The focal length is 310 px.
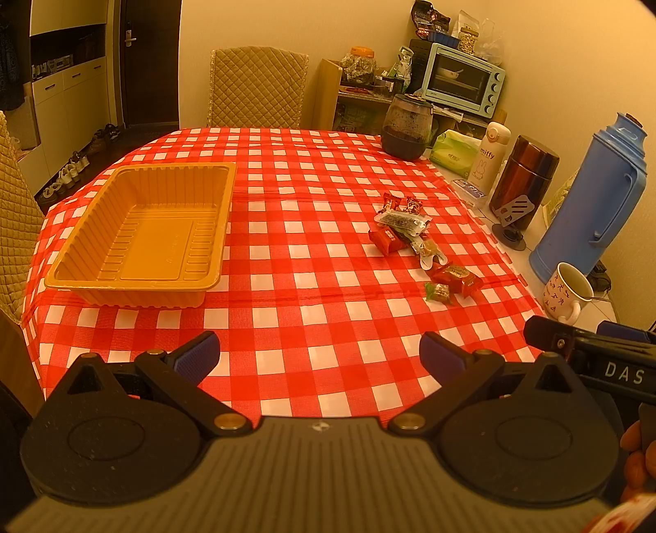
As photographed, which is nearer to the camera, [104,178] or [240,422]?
[240,422]

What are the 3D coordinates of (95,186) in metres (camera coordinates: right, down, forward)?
(-0.444, -0.143, 0.476)

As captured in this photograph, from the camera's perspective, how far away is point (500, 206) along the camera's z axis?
60.6cm

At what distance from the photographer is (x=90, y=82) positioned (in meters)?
1.855

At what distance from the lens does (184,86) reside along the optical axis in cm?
129.4

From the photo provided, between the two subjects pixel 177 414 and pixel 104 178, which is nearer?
pixel 177 414

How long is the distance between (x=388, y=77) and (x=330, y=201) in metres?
1.009

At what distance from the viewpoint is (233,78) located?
113.0cm

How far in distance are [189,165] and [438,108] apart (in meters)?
1.236

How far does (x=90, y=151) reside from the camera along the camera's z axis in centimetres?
207.5

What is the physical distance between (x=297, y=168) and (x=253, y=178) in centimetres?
10.2

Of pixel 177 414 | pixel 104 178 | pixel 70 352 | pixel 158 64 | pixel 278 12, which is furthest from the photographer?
pixel 158 64

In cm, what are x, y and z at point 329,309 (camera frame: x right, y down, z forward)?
(1.2, 6.0, 35.8)

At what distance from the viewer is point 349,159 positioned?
0.693 metres

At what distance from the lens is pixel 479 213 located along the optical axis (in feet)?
2.011

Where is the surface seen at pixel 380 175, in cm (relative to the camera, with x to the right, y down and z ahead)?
(13.5, -18.4, 65.2)

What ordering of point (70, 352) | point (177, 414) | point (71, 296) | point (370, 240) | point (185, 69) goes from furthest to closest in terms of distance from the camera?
point (185, 69) > point (370, 240) > point (71, 296) > point (70, 352) > point (177, 414)

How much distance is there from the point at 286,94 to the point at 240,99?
207 mm

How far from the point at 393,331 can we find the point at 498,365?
0.273 m

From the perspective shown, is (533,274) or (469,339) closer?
(469,339)

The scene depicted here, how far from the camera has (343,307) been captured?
14.30 inches

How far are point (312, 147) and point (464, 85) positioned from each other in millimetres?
1071

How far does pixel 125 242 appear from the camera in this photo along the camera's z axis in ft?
1.268
